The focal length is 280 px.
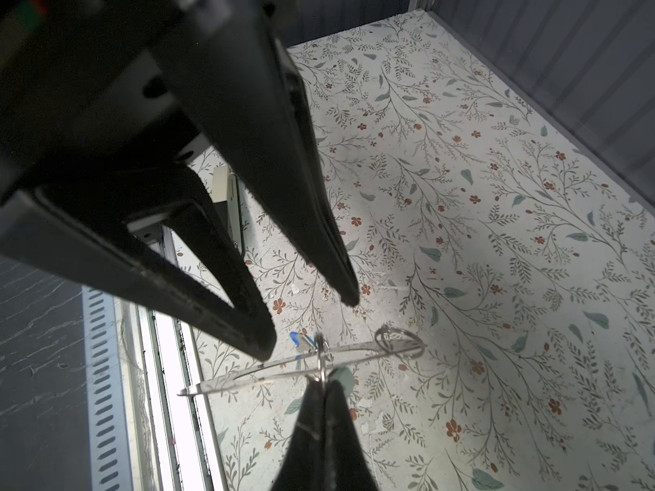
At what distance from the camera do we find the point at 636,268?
0.405m

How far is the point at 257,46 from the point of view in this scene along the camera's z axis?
0.165 feet

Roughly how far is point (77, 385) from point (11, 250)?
393mm

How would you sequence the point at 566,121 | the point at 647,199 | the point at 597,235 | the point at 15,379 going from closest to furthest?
the point at 15,379
the point at 597,235
the point at 647,199
the point at 566,121

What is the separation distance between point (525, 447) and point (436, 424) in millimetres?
97

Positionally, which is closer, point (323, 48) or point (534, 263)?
point (534, 263)

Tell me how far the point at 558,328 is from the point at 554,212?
0.181 m

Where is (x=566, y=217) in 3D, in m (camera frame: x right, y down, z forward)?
(0.379, -0.042, 0.440)

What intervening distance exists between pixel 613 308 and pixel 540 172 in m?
0.221

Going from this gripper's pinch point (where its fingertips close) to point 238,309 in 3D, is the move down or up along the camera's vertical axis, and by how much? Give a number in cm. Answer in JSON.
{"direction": "up", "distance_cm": 2.5}

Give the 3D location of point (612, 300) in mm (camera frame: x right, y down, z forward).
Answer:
(392, 71, 385)

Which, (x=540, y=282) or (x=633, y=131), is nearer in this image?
(x=540, y=282)

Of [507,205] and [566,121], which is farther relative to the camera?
[566,121]

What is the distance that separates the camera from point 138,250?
0.248 feet

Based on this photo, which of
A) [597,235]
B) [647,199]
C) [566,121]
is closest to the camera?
[597,235]

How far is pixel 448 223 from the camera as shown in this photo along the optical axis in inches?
17.12

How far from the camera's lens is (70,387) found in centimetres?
33.7

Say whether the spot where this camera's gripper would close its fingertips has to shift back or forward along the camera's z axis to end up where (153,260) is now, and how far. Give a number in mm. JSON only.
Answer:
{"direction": "back", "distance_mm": 17}

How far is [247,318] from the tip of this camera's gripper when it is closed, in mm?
36

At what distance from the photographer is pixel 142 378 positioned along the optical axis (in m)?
0.342

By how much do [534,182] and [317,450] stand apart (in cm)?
55.6

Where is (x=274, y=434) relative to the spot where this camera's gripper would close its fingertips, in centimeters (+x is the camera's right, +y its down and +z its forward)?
(-5.9, 15.5, 22.5)

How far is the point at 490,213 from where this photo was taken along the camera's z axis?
44.3 centimetres

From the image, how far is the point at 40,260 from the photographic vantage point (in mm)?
67

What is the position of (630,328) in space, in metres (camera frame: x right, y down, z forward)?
(0.399, 0.102, 0.370)

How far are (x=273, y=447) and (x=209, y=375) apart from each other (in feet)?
0.363

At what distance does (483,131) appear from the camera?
517 millimetres
